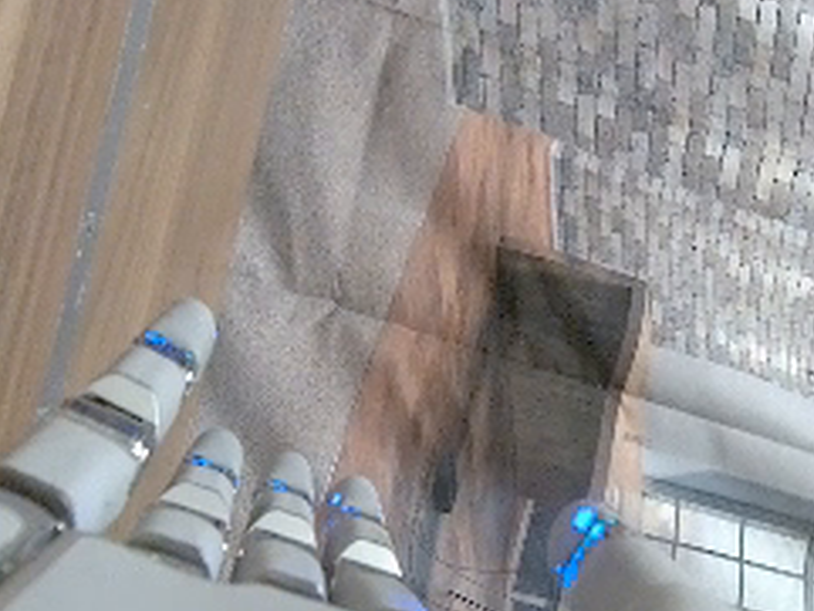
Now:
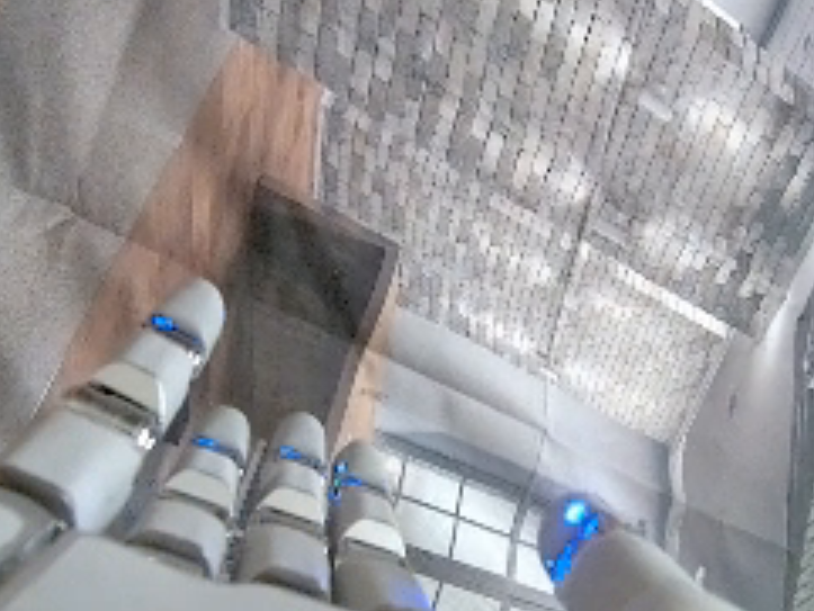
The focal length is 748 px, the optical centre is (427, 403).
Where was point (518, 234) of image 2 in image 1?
[770, 248]
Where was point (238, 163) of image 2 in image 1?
[478, 230]
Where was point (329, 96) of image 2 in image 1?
[557, 146]
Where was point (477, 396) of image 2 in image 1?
[750, 428]
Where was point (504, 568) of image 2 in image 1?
out of view
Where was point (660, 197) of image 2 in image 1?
out of view
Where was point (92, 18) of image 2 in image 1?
[336, 122]
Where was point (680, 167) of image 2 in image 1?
out of view
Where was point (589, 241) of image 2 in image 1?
out of view
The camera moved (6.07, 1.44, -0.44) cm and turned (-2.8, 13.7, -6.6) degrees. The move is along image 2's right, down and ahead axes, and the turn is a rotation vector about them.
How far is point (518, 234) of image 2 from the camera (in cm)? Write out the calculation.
In image 1: (770, 248)
Lens distortion: small, but non-square pixels can throw off triangulation
Estimated depth ≈ 66.2 cm
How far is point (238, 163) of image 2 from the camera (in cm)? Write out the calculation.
In image 1: (478, 230)
Lens distortion: small, but non-square pixels can throw off triangulation
Estimated depth ≈ 56.0 cm
